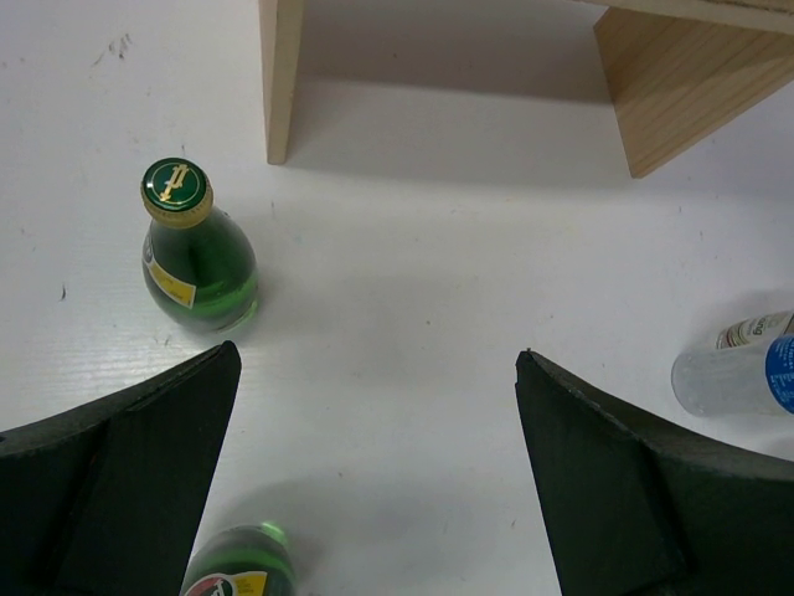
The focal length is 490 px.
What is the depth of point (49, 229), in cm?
35.5
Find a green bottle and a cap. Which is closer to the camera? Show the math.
Green bottle: at (200, 263), depth ≈ 25.2 cm
Cap: at (175, 186), depth ≈ 20.1 cm
Compare the depths: 20.1 < 25.2
Closer: cap
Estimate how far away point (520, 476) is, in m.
0.408
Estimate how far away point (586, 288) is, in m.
0.473
